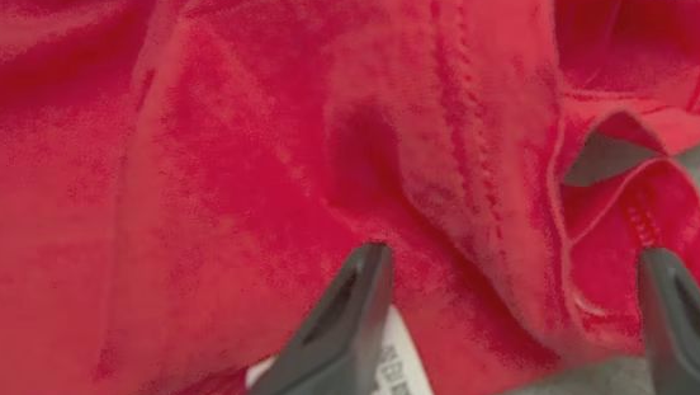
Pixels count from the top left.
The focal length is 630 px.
For point (228,88) and point (69,100), whose distance to the camera is larger?
=> That's point (69,100).
Which one is more in the foreground, point (561,287) or point (685,257)?
=> That's point (561,287).
how far is it point (228,88) to point (218,226)
In inches, please.
=> Close to 1.0 inches.
how far point (561,287) from point (69,100)
In inches, please.
=> Estimated: 4.7 inches.
From the camera, how far is point (218,226) (inches)?
=> Depth: 4.5 inches.
